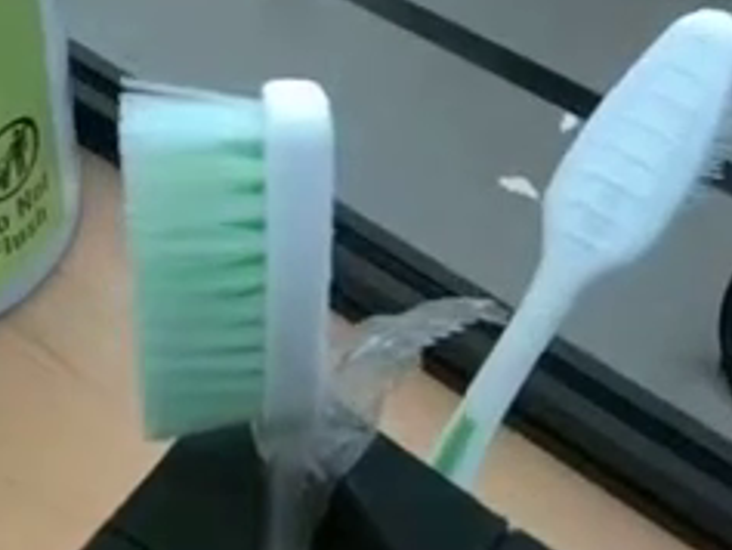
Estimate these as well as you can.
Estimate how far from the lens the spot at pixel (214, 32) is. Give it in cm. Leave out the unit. 161.7
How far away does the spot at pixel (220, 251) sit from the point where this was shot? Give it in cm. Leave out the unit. 9.0
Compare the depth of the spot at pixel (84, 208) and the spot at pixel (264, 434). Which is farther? spot at pixel (84, 208)
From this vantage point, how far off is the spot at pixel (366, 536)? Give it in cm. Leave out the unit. 7.8
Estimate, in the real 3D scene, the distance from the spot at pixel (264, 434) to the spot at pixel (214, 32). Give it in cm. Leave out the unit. 159.5
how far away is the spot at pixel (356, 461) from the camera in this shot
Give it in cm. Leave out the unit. 8.9
